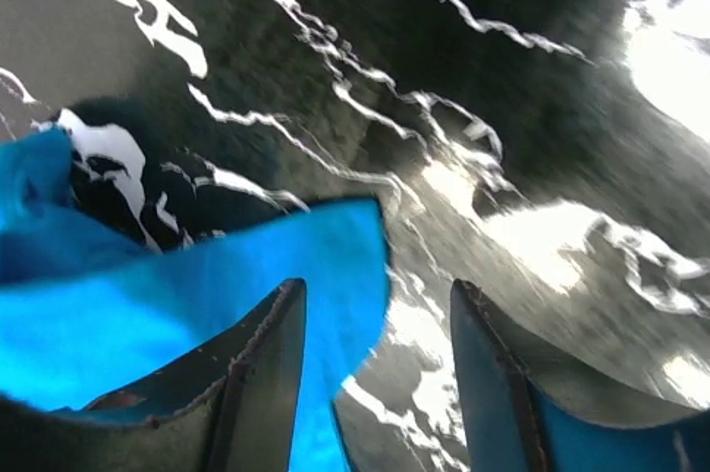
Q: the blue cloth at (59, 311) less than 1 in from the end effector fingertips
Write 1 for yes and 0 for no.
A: 0
